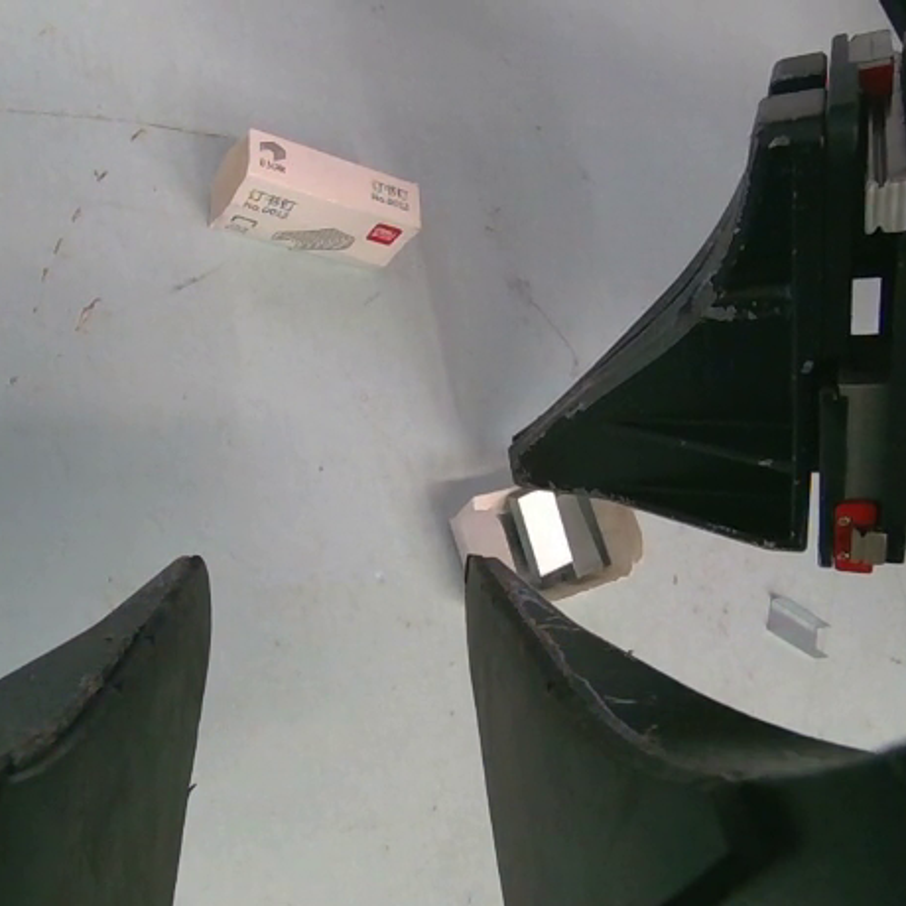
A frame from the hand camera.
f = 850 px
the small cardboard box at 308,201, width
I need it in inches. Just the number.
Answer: 1.1
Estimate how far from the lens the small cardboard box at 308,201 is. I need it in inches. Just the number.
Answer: 9.1
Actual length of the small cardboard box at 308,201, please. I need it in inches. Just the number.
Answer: 2.3
